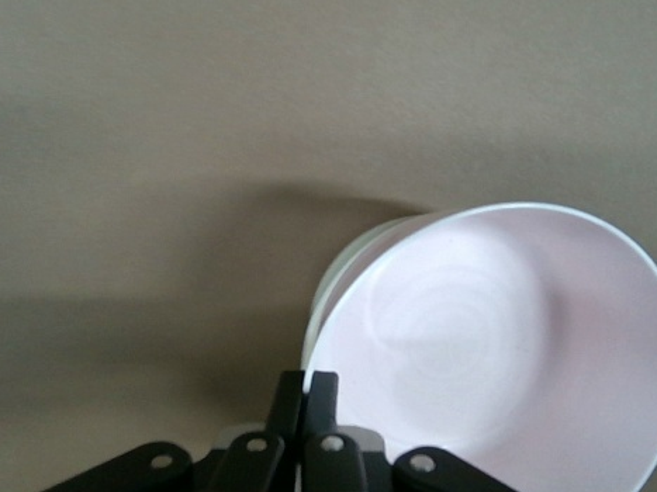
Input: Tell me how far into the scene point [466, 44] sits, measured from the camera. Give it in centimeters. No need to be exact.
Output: 23
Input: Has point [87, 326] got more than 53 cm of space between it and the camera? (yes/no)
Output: no
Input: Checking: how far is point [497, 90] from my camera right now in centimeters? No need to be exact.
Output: 23
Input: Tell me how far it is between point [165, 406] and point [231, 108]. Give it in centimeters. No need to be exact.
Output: 13
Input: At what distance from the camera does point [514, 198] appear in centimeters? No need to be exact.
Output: 25
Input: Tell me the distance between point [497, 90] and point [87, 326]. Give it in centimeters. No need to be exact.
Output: 20
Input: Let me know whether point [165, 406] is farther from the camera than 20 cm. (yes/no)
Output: yes
